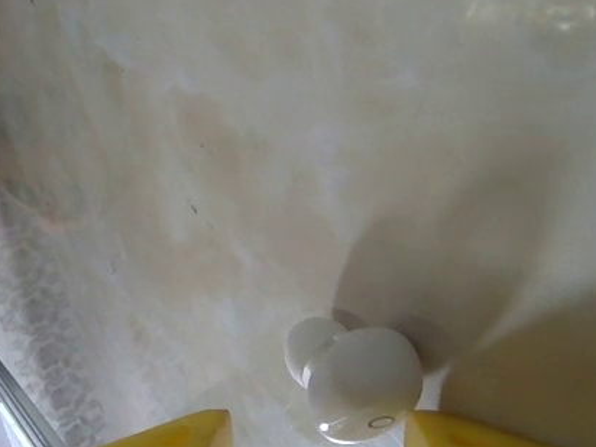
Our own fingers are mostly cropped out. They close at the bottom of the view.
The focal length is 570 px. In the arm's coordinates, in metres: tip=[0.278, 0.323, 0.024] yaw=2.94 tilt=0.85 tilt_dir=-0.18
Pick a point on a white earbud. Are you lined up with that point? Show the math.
White earbud: pixel (362, 384)
Where the gripper would land if it went straight down: (319, 438)
Error right in the image ≈ 0.005 m
Error up in the image ≈ 0.014 m
Image right, in the arm's axes = (cos(yaw), sin(yaw)) = (cos(2.94), sin(2.94)) = (-0.980, 0.200)
Image up, in the arm's axes = (-sin(yaw), cos(yaw)) = (-0.200, -0.980)
Move = error right × image right + error up × image up = 0.005 × (-0.980, 0.200) + 0.014 × (-0.200, -0.980) = (-0.008, -0.013) m
Target = tip + move = (0.278, 0.323) + (-0.008, -0.013) = (0.270, 0.310) m
Length of the move = √((-0.008)² + (-0.013)²) = 0.015 m
Lined up (within 0.02 m)? 0.015 < 0.02, so yes
